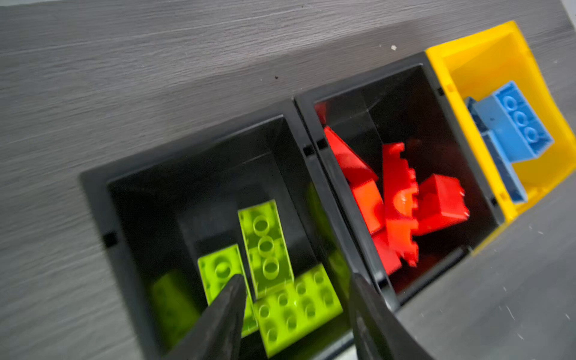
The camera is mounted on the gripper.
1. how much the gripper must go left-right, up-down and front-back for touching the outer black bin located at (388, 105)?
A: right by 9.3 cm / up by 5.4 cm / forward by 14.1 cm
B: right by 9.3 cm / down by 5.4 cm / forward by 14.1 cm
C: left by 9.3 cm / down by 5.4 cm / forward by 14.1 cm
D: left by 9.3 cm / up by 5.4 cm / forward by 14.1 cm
A
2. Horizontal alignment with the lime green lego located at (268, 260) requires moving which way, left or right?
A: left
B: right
A
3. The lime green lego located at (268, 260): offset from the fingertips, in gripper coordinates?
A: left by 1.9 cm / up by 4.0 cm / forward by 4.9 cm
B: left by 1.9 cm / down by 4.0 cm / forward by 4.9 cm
B
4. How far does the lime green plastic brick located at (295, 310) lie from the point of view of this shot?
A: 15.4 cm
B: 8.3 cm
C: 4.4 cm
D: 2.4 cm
A
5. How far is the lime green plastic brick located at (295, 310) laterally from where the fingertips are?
Right by 0.1 cm
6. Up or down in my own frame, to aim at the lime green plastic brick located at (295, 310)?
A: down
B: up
A
